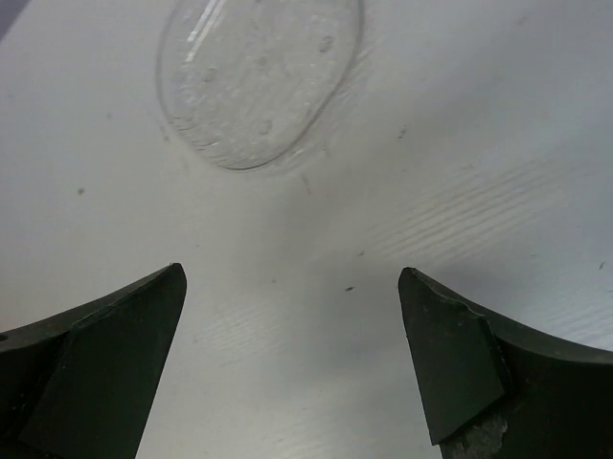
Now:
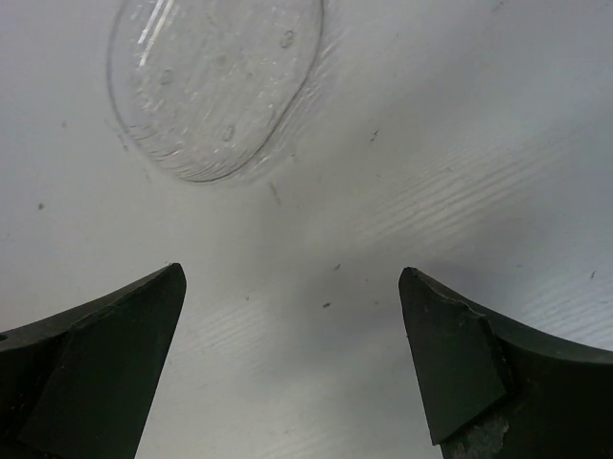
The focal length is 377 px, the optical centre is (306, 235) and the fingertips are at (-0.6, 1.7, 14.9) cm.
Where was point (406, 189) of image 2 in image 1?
[429, 184]
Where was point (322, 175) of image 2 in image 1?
[351, 169]
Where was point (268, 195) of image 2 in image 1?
[300, 186]
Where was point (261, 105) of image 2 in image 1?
[298, 102]
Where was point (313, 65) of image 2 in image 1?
[349, 68]
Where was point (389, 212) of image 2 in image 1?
[412, 205]
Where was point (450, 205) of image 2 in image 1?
[470, 200]
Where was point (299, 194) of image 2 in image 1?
[328, 186]
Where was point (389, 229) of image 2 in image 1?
[411, 221]
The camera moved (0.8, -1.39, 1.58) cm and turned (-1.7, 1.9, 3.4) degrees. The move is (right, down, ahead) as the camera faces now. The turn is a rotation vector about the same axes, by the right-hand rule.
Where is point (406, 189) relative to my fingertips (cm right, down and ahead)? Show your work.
Same point in image 1: (429, 184)
Lens distortion: small
With the camera's turn undone = (429, 184) rotated by (1.7, -1.9, -3.4) degrees = (412, 166)
Disparity in y = 166 - 189 = -23 px
Pixels from centre = 166 - 235 = -69 px
Depth = (focal length × move down - pixels from centre × move ahead) / disparity = (377 × (-1.39) - (-69) × 1.58) / (-23) = (-524.03 - (-109.02)) / (-23) = -415.01 / (-23) = 18.0 cm
Right of the camera = (x - centre x) × depth / focal length = (406 - 306) × 18.0 / 377 = 4.8 cm
Down from the camera = (y - centre y) × depth / focal length = (189 - 235) × 18.0 / 377 = -2.2 cm
Offset = (right, down, depth) - fingertips = (4.8, -2.2, 18.0) - (-0.6, 1.7, 14.9) = (5.4, -3.9, 3.1) cm
Between the fingers? no
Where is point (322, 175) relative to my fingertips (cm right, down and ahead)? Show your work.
Same point in image 1: (351, 169)
Lens distortion: small
With the camera's turn undone = (351, 169) rotated by (1.7, -1.9, -3.4) degrees = (334, 155)
Disparity in y = 155 - 175 = -20 px
Pixels from centre = 155 - 235 = -80 px
Depth = (focal length × move down - pixels from centre × move ahead) / disparity = (377 × (-1.39) - (-80) × 1.58) / (-20) = (-524.03 - (-126.4)) / (-20) = -397.63 / (-20) = 19.9 cm
Right of the camera = (x - centre x) × depth / focal length = (322 - 306) × 19.9 / 377 = 0.8 cm
Down from the camera = (y - centre y) × depth / focal length = (175 - 235) × 19.9 / 377 = -3.2 cm
Offset = (right, down, depth) - fingertips = (0.8, -3.2, 19.9) - (-0.6, 1.7, 14.9) = (1.4, -4.9, 5.0) cm
Between the fingers? no
